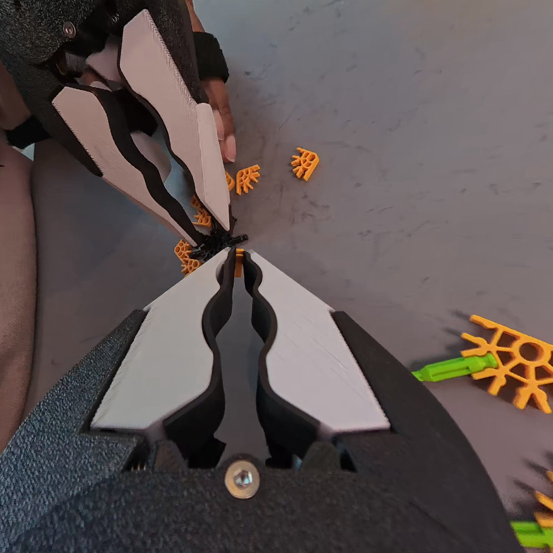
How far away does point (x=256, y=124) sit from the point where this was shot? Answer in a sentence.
It's 19.2 centimeters away.
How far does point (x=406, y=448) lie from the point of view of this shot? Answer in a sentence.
That's 6.3 centimeters.
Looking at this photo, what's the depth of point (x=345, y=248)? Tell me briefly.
Depth: 15.2 centimeters.
